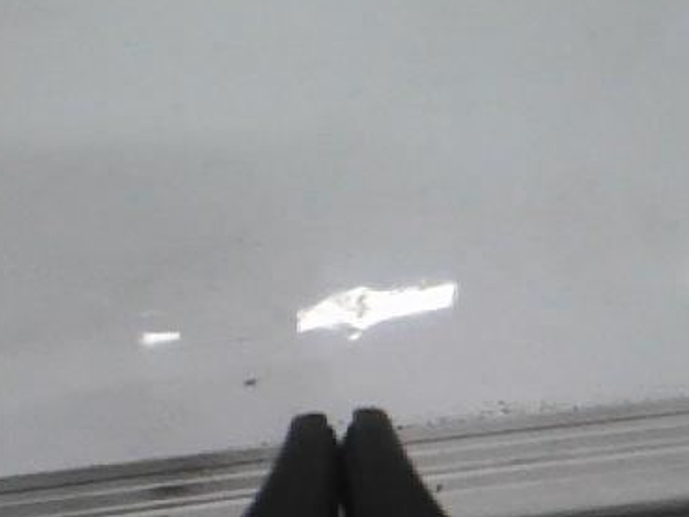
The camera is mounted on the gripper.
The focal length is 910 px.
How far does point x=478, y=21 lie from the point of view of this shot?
It's 7.1 inches away.

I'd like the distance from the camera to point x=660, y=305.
About 7.1 inches from the camera.

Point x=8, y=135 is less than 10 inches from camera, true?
yes

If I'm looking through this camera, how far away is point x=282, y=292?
Approximately 6.8 inches.

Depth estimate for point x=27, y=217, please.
Point x=27, y=217 sits about 6.7 inches away.

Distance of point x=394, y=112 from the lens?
I'd say 7.0 inches.

